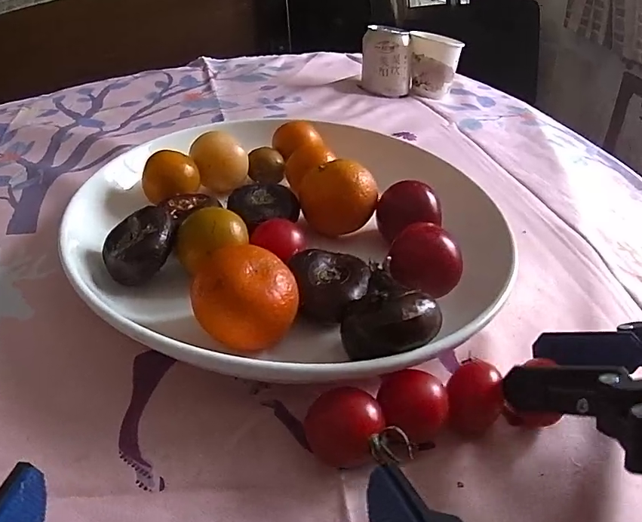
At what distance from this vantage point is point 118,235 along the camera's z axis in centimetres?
22.0

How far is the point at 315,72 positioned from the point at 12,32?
0.869 metres

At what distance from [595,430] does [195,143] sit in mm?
288

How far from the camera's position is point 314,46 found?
47.39 inches

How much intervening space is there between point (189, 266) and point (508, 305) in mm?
177

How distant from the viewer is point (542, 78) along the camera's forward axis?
60.13 inches

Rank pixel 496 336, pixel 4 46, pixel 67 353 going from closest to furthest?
pixel 67 353, pixel 496 336, pixel 4 46

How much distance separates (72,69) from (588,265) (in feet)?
3.965

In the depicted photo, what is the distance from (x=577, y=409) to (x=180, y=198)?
0.748 ft

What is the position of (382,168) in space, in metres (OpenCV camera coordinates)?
(0.048, -0.069, 0.341)

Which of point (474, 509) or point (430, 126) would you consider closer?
point (474, 509)

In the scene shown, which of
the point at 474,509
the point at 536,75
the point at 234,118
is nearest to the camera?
the point at 474,509

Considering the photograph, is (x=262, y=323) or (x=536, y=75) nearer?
(x=262, y=323)

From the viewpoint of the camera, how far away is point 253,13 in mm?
1164

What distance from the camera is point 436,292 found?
225mm

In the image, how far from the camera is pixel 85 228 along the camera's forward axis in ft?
0.772

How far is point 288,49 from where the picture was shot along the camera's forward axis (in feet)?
4.093

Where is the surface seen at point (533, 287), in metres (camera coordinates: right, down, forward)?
(0.137, 0.011, 0.276)

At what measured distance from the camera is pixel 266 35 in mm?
1209

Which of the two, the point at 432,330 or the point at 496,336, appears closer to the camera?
the point at 432,330

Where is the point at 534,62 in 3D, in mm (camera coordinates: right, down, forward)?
(815, -742, 1473)

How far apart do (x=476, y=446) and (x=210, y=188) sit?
226 mm

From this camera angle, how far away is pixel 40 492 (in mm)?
88
